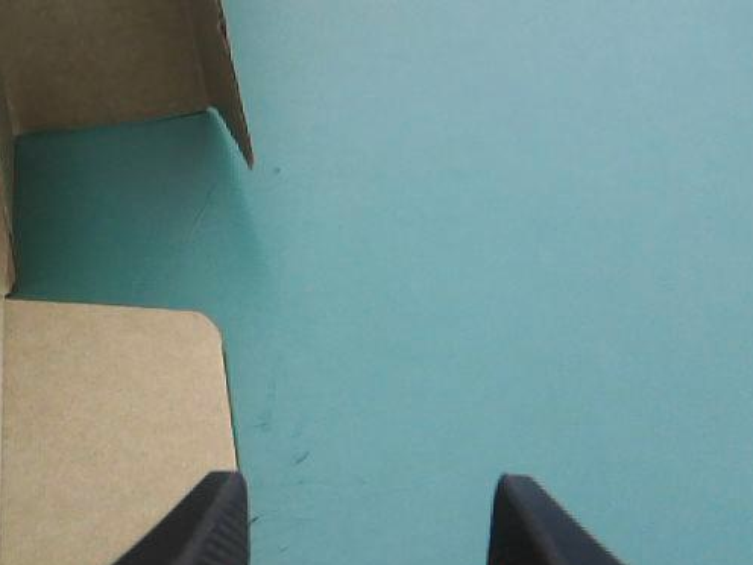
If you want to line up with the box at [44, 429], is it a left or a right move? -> left
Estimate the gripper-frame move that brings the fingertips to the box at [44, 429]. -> left 13.7 cm, down 8.0 cm, forward 18.2 cm
